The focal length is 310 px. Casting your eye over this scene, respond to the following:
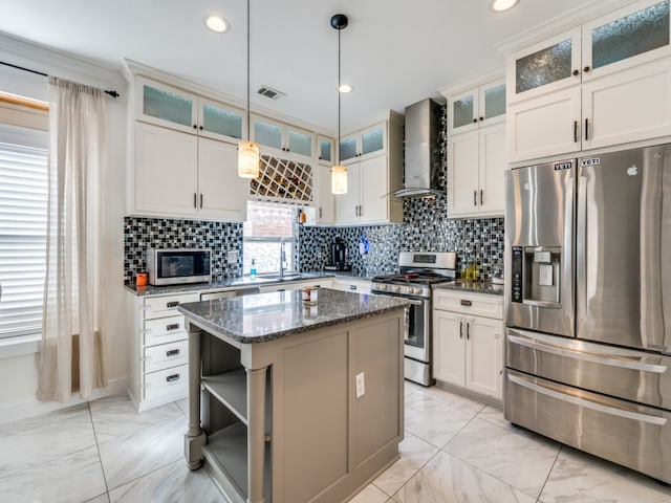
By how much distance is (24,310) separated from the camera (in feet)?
7.99

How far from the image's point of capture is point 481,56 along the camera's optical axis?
2.46m

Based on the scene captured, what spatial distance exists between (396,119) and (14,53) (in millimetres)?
3364

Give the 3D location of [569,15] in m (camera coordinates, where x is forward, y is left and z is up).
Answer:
(1.97, -1.49, 1.51)

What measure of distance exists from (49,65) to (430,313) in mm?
3757

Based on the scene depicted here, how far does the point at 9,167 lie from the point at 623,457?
4.55 meters

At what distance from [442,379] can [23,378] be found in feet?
11.2

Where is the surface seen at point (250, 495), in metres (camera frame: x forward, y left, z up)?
(1.28, 0.35, -1.01)

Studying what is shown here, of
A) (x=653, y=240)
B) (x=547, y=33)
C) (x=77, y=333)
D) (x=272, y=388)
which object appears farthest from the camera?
(x=77, y=333)

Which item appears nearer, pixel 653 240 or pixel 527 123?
pixel 653 240

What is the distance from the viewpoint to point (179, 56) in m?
2.44

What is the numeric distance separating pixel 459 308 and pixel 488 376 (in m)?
0.57

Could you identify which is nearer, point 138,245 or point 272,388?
point 272,388

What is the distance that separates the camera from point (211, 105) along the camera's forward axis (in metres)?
3.03

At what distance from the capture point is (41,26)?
2.12 metres

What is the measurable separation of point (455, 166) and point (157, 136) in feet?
8.98

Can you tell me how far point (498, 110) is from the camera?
2.69 meters

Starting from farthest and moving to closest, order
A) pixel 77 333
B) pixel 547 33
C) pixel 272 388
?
pixel 77 333, pixel 547 33, pixel 272 388

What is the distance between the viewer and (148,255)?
2.82 meters

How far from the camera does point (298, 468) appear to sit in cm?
139

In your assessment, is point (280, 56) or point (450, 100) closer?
point (280, 56)

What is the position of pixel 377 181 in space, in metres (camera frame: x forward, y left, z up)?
(3.62, -0.50, 0.82)

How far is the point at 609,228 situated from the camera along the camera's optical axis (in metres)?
1.78
